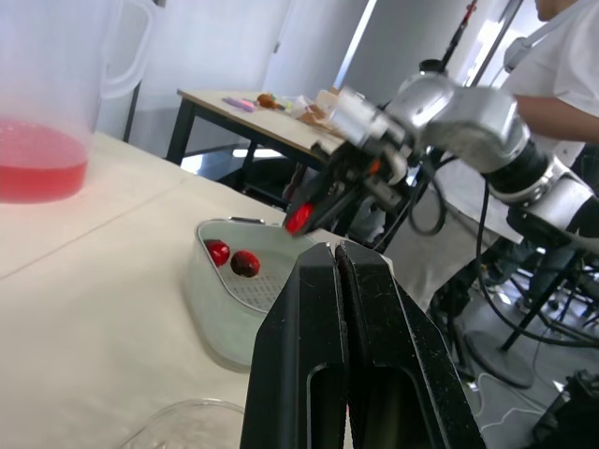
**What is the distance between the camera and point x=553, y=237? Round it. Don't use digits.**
fourteen inches

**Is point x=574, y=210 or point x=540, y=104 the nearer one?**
point x=574, y=210

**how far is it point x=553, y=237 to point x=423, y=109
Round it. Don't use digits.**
seven inches

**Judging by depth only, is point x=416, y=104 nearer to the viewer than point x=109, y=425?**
no

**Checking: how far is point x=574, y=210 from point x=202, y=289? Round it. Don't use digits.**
fourteen inches

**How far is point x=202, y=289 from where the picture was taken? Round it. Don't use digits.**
thirteen inches

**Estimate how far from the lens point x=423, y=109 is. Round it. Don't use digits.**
thirteen inches

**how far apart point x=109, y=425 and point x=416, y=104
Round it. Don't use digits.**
thirteen inches

